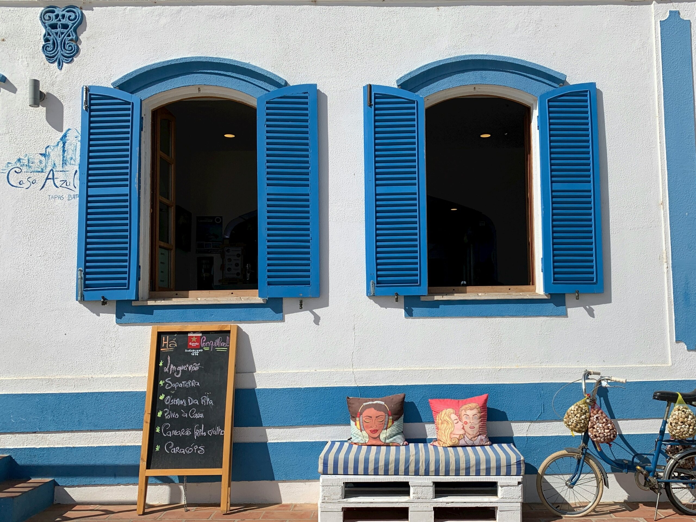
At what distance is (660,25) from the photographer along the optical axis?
5.31m

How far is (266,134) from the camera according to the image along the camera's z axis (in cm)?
525

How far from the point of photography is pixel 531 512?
4832 millimetres

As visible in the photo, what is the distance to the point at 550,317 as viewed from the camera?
5172 mm

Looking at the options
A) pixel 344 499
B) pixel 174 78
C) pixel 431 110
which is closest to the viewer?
pixel 344 499

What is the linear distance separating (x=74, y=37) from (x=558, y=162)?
4.18 m

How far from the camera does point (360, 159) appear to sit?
527cm

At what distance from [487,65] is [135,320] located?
3586mm

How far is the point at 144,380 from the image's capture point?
5.11 metres

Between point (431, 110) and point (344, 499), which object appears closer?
point (344, 499)

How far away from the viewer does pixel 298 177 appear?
17.1ft

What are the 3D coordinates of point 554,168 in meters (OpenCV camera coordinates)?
(1.70, -0.76, 5.23)

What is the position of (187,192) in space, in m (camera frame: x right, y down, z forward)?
(-2.32, -0.98, 9.16)

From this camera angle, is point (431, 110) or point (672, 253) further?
point (431, 110)

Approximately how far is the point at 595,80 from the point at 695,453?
3.05m

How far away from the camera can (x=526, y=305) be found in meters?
5.17

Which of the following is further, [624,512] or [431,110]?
[431,110]

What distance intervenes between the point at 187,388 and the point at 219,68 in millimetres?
2635

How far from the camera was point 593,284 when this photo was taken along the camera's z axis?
515cm

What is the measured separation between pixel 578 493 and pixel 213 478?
2851 millimetres

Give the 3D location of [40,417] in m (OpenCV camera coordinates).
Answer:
(-2.46, 1.25, 5.08)

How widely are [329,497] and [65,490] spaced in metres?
2.22

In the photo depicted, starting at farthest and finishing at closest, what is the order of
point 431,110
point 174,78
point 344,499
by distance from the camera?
point 431,110 → point 174,78 → point 344,499
